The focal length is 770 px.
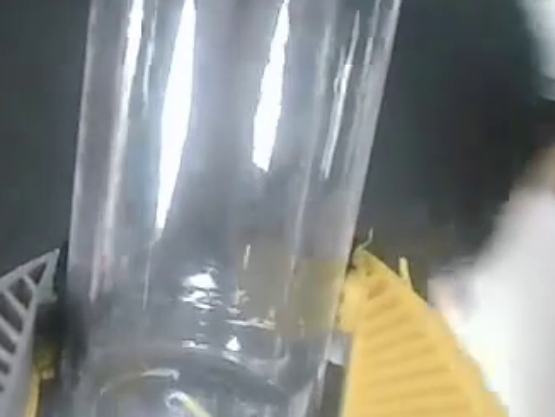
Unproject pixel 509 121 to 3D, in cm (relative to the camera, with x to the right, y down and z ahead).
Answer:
(5.6, -2.1, 19.8)

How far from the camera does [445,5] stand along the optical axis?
187 mm

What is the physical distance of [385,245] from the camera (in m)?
0.215

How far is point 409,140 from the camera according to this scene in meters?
0.202

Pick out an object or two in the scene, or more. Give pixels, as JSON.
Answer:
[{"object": "clear capless bottle", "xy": [234, 89]}]

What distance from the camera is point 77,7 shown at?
191 millimetres

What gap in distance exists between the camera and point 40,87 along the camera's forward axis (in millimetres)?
200

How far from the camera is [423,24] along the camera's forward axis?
18.9cm

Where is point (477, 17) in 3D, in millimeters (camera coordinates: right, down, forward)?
(46, -45, 187)

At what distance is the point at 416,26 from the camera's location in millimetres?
189

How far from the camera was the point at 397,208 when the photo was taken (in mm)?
209
